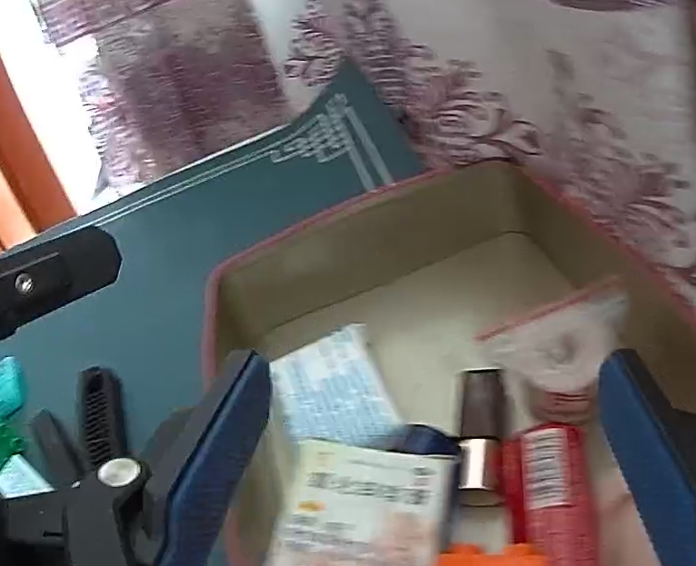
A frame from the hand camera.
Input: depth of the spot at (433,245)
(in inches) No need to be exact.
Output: about 13 inches
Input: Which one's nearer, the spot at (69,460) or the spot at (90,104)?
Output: the spot at (69,460)
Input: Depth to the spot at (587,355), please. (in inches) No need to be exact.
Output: about 8 inches
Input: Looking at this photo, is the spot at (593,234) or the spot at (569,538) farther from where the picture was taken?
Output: the spot at (593,234)
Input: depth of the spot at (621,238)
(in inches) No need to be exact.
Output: about 8 inches
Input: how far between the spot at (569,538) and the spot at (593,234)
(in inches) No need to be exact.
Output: about 5 inches
